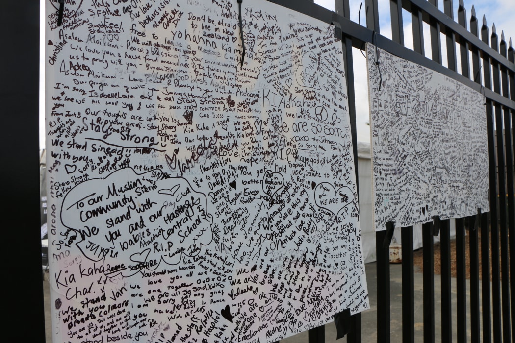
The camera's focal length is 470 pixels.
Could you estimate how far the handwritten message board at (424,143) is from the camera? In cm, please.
237.8
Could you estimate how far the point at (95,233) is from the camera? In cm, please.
135.3
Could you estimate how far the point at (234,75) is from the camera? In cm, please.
161.9
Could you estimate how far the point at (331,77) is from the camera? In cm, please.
188.4
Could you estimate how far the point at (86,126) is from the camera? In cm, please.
135.1
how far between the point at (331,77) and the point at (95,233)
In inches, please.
42.7
